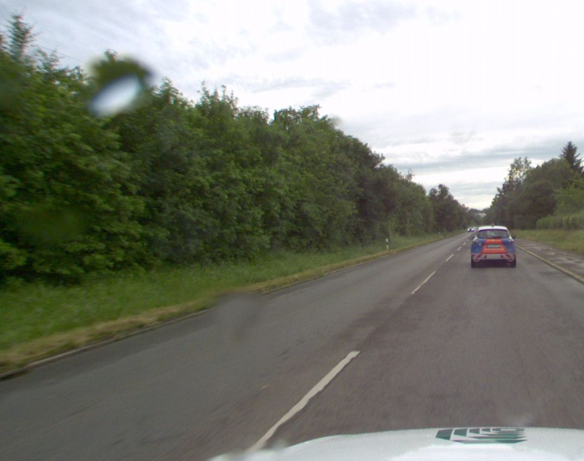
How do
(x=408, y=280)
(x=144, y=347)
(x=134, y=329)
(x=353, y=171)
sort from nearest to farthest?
(x=144, y=347), (x=134, y=329), (x=408, y=280), (x=353, y=171)

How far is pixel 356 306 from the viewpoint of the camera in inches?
442

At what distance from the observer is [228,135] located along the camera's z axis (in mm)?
23929

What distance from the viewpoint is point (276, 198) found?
29584 mm

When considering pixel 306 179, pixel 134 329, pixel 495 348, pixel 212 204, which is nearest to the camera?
pixel 495 348

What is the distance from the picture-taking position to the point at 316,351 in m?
7.24

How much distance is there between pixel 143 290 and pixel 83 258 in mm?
1786

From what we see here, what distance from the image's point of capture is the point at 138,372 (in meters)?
7.46

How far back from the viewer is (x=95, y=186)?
59.2 ft

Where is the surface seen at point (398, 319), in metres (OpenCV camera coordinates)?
(1.79, 1.49, 9.04)

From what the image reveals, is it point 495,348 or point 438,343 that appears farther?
point 438,343

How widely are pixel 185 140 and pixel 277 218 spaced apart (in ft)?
29.2

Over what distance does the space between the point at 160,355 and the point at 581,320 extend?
623cm

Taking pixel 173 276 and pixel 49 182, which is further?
pixel 173 276

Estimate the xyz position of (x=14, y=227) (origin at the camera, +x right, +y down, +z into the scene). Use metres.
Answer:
(-6.18, -0.09, 15.94)

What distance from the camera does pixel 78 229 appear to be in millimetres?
17662

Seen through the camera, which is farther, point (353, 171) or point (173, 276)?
point (353, 171)

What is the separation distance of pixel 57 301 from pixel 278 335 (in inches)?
322

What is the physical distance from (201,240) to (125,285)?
220 inches

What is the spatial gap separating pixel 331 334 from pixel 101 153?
14222mm

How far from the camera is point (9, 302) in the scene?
15.0m

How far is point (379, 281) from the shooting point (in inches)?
657

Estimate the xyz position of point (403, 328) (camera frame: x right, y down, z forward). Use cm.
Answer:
(170, 148, 817)
